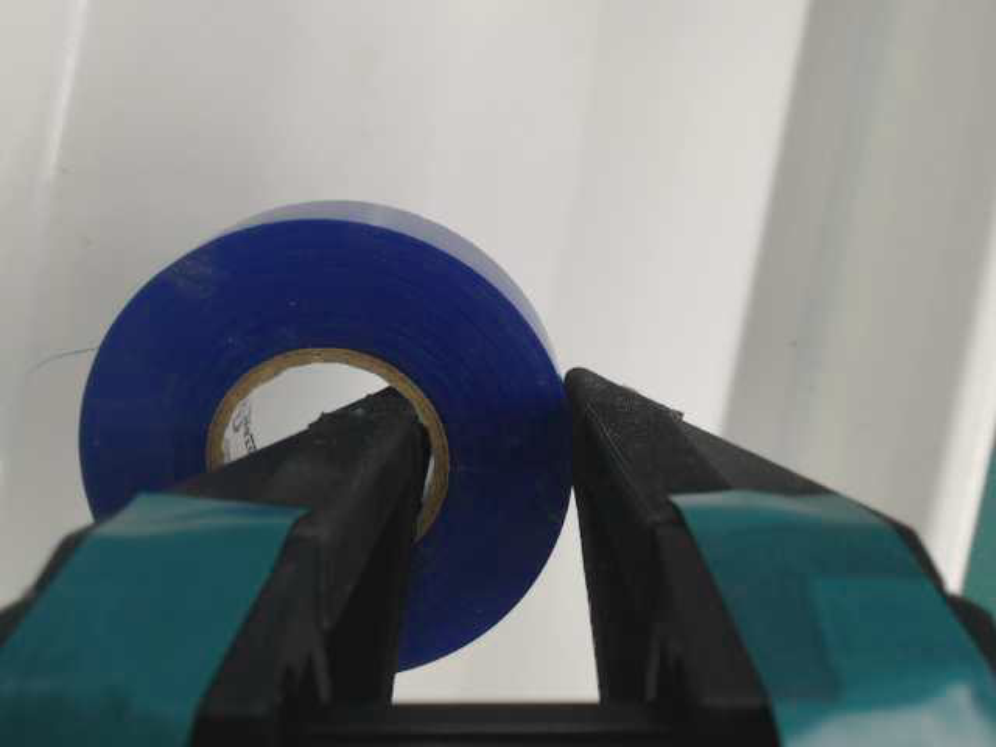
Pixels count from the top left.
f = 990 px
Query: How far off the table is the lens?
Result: 8.8 in
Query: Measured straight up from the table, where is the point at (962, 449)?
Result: 1.6 in
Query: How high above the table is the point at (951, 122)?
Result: 1.0 in
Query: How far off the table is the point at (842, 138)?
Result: 0.0 in
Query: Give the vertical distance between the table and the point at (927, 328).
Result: 1.2 in
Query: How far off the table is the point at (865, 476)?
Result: 0.8 in
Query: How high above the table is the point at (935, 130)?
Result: 0.8 in
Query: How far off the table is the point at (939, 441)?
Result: 1.5 in
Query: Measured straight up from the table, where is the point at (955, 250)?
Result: 1.3 in
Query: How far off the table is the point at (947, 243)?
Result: 1.2 in
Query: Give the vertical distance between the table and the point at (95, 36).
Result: 0.0 in
